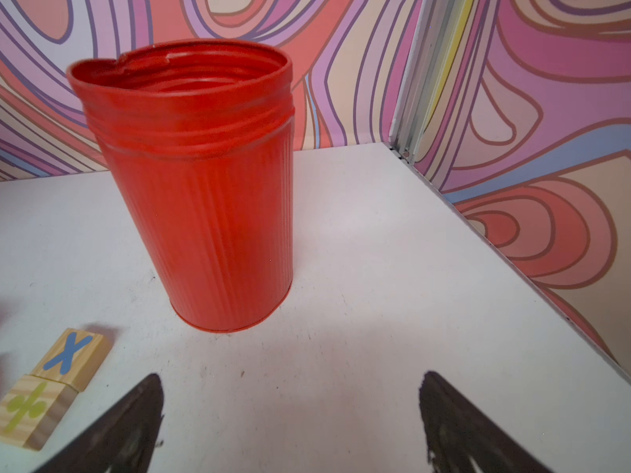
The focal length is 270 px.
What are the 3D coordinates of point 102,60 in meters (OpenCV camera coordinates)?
(-0.112, -0.086, 0.130)

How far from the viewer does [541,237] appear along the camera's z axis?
0.30m

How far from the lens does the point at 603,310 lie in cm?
25.8

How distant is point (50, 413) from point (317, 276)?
0.19 m

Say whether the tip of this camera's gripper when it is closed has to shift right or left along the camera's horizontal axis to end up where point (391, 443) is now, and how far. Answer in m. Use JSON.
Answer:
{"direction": "right", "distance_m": 0.051}

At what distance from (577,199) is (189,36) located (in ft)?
1.45

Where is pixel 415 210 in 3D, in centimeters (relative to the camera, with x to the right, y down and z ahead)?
(11.3, -2.8, 31.6)

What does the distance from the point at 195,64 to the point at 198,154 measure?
89 mm

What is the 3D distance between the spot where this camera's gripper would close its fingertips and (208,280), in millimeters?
86

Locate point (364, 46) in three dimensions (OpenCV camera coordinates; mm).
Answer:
(67, -248, 377)

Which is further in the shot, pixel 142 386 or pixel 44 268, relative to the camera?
pixel 44 268

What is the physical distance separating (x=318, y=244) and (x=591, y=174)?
0.24 meters

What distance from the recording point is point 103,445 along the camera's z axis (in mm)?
62

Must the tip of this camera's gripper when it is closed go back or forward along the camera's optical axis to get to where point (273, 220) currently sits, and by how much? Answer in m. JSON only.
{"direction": "forward", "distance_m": 0.056}

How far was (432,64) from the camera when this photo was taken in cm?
39.0

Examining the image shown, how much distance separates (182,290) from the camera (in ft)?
0.54

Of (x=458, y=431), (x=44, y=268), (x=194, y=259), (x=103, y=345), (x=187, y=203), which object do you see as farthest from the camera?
(x=44, y=268)

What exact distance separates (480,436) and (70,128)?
1.577ft

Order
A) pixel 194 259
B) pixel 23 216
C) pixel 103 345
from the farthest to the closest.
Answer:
pixel 23 216 → pixel 103 345 → pixel 194 259

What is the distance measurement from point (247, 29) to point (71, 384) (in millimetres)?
376

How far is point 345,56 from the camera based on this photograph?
0.38 m

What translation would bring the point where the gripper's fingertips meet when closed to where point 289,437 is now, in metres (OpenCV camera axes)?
(-0.008, 0.058, 0.059)

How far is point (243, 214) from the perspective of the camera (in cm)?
13.4

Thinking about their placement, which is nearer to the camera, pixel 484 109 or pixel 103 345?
pixel 103 345

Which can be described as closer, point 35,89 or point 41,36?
point 41,36

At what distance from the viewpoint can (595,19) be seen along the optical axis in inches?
9.20

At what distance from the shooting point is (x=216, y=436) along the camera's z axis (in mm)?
150
